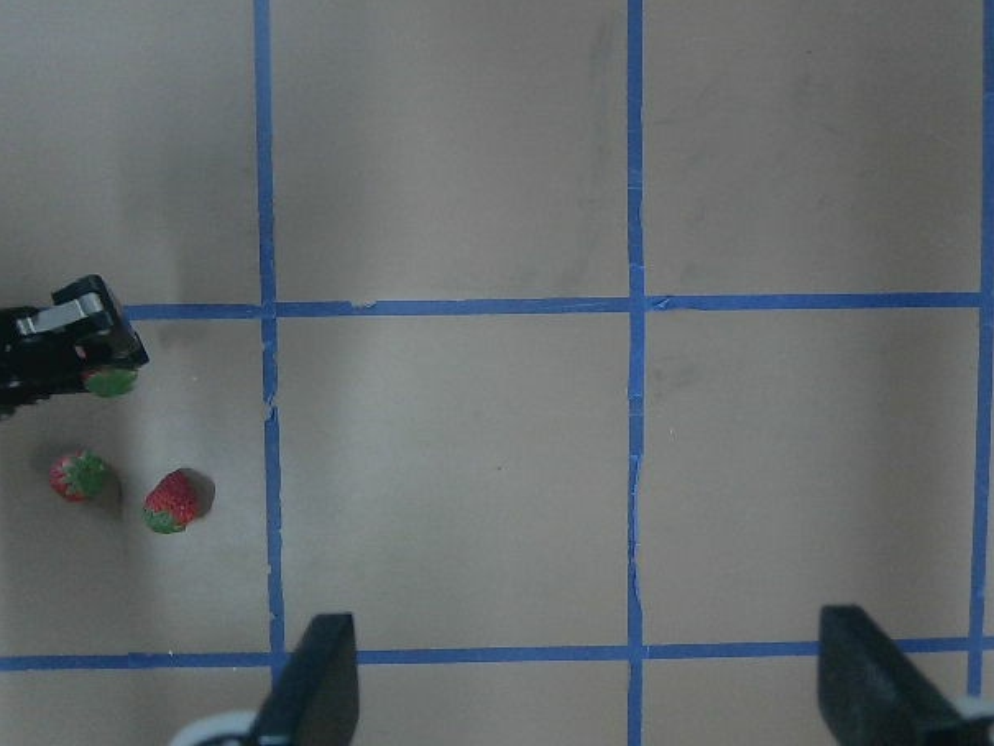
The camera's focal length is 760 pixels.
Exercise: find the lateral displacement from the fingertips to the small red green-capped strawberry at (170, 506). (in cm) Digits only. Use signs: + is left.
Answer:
24.1
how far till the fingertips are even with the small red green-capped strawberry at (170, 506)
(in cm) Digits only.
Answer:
31.5
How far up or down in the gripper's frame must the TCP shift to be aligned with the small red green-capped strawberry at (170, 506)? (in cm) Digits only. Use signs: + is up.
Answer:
-7.3
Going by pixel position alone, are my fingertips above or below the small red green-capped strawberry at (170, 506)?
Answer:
below
